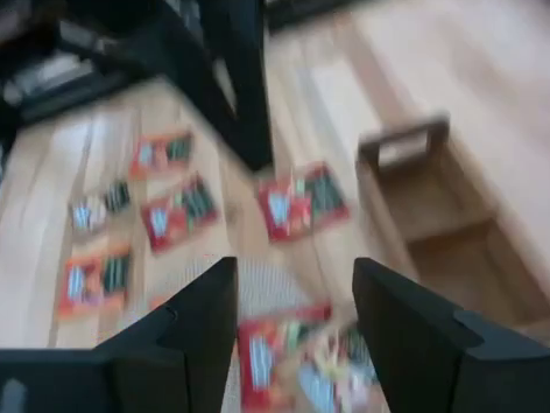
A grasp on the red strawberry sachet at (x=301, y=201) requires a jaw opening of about 7.3 centimetres.
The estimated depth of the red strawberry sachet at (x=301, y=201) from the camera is 35.3 centimetres.
